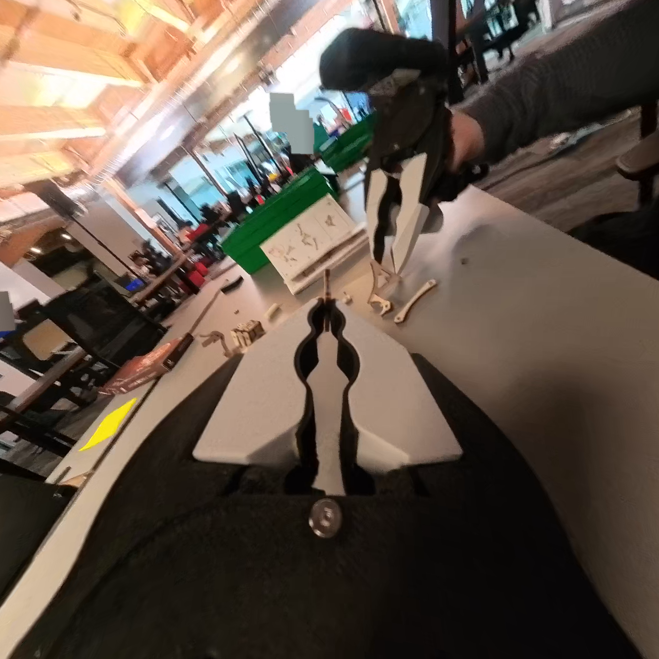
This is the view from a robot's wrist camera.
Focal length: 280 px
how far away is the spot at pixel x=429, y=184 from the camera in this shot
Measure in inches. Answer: I'd say 9.3 inches.
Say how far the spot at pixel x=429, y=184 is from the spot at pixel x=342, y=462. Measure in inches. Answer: Around 9.1 inches.
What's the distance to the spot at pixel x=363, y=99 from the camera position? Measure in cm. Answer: The spot at pixel x=363, y=99 sits about 379.0 centimetres away.
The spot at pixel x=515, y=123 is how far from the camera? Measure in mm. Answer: Roughly 259 millimetres from the viewpoint.
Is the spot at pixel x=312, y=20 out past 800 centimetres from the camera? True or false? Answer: False.
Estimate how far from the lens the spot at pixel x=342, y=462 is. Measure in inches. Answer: It's roughly 6.9 inches from the lens.
